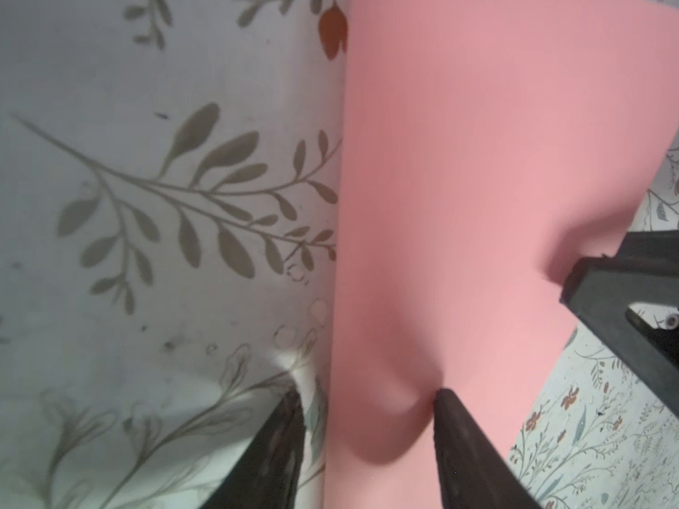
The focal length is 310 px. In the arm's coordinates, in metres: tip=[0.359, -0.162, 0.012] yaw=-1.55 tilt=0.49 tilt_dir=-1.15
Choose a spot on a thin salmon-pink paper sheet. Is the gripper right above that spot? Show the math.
Thin salmon-pink paper sheet: pixel (523, 80)
Spot straight below the gripper: (369, 409)
Offset right in the picture ≈ 0.031 m
Offset up in the picture ≈ 0.087 m
Picture right, in the arm's axes = (cos(yaw), sin(yaw)) = (cos(-1.55), sin(-1.55)) = (0.021, -1.000)
Picture up, in the arm's axes = (-sin(yaw), cos(yaw)) = (1.000, 0.021)
Move = offset right · picture right + offset up · picture up = 0.031 · (0.021, -1.000) + 0.087 · (1.000, 0.021) = (0.088, -0.029) m
Goal = tip + move = (0.359, -0.162) + (0.088, -0.029) = (0.447, -0.191) m
Length of the move = √(0.088² + (-0.029)²) = 0.093 m
Lined up (within 0.02 m)? 0.093 ≥ 0.02, so no
